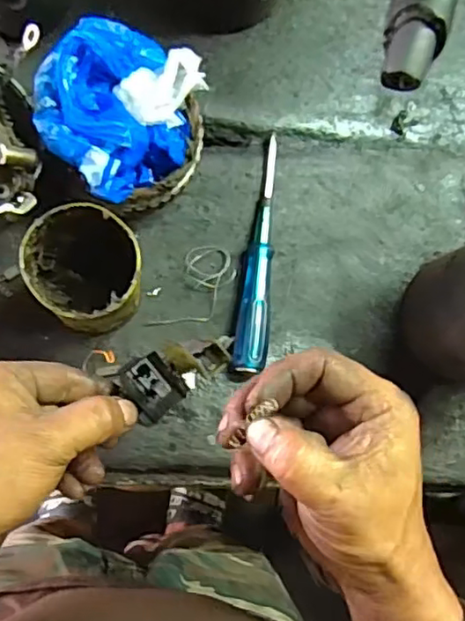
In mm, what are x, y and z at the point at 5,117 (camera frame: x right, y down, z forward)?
(-162, -136, 452)

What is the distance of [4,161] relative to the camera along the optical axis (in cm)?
40.5

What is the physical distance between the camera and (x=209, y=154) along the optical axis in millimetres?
537

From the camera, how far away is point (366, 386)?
0.951ft

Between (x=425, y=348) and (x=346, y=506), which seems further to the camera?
(x=425, y=348)

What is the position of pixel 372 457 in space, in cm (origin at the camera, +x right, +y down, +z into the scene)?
(6.3, 6.6, 27.3)

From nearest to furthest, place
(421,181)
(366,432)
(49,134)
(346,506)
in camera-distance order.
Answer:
1. (346,506)
2. (366,432)
3. (49,134)
4. (421,181)

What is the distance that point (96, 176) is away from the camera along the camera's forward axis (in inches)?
16.85

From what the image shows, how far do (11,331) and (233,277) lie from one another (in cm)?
18.8

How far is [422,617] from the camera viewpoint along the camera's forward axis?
282 mm

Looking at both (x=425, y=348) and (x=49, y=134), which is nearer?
(x=49, y=134)

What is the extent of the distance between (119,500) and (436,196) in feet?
2.95

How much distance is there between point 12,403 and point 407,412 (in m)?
0.20

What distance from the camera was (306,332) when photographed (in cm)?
52.7

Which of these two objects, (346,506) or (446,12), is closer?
(346,506)

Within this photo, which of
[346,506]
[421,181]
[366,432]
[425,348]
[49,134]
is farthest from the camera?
[421,181]

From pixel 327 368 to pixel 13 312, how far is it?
0.999 feet

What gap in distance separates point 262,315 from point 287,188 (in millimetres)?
114

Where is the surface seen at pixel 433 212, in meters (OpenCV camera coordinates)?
(0.171, -0.081, 0.548)

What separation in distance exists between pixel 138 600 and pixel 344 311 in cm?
30.6

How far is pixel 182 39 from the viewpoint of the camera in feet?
1.72

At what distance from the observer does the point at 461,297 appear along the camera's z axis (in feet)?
1.43

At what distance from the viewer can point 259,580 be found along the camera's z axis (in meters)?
0.59
